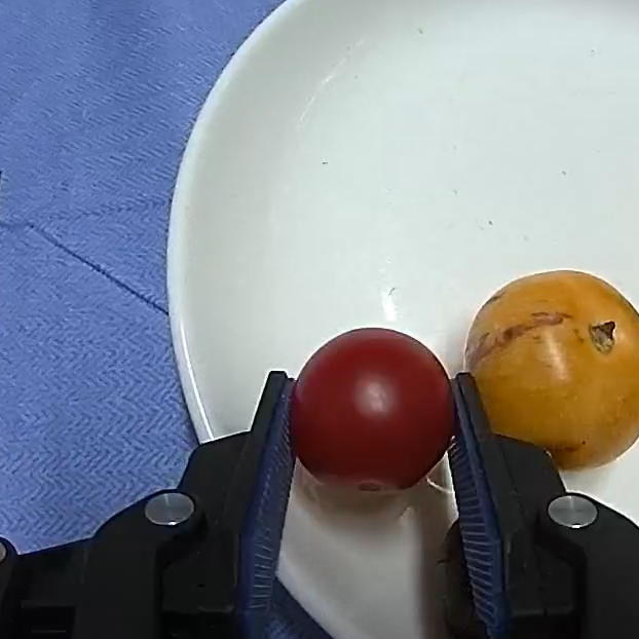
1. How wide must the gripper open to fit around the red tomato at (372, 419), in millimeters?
About 28 millimeters.
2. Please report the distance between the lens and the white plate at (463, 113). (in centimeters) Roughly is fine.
About 20 centimeters.
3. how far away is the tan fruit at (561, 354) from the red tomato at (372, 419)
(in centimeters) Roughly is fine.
About 4 centimeters.
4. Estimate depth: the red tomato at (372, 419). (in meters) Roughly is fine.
About 0.10 meters.
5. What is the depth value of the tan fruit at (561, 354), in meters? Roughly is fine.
About 0.12 meters.
